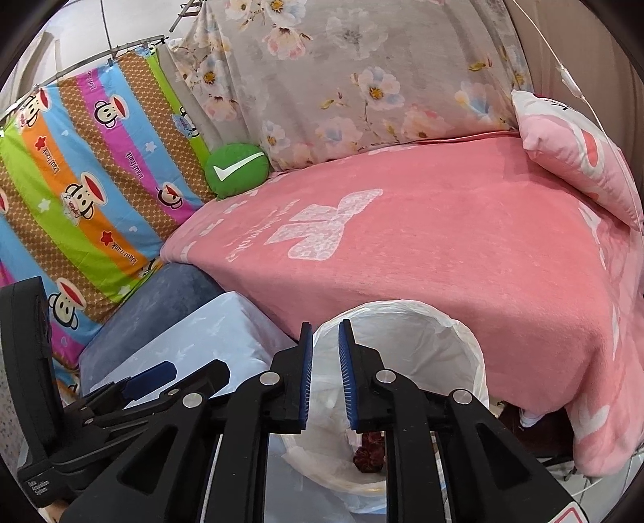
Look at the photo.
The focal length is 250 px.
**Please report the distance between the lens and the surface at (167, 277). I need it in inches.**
34.1

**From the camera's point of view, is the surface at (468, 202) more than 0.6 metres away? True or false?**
False

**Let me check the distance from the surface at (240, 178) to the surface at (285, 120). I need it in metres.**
0.388

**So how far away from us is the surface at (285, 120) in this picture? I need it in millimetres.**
958

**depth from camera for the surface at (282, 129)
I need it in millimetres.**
1001

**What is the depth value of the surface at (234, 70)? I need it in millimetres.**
815

